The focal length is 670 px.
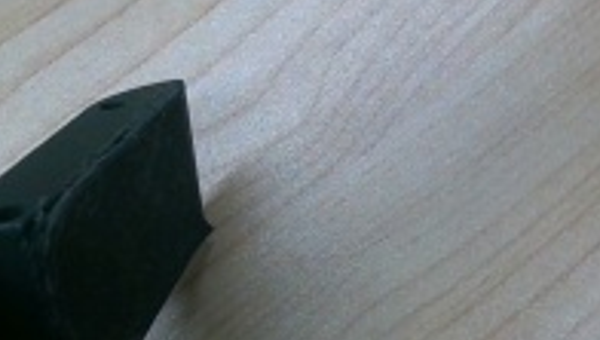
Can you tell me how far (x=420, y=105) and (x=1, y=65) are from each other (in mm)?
72

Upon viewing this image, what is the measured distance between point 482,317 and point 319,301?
0.081 ft

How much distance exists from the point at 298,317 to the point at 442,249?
2.4 cm

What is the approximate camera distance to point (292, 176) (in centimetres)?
11.0

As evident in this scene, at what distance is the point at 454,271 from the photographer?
101mm

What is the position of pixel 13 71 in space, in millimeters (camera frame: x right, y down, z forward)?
(-47, -17, 123)

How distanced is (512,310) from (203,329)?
0.152 feet

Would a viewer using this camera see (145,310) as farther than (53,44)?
No

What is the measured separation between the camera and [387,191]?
107 millimetres

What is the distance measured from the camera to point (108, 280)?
0.077 m

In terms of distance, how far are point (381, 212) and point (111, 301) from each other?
0.044m

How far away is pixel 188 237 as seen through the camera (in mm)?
99

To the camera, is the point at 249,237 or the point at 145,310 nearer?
the point at 145,310

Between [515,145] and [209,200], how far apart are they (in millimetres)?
50

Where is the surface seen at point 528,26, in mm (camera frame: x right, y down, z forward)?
(40, -26, 112)

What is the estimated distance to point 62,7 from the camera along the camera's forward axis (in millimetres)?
127

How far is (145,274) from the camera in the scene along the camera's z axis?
0.274 ft

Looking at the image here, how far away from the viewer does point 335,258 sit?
0.105 meters

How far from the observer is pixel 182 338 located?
4.11 inches

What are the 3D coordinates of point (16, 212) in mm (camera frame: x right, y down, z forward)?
(-26, 4, 69)

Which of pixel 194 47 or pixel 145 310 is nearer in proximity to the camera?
pixel 145 310
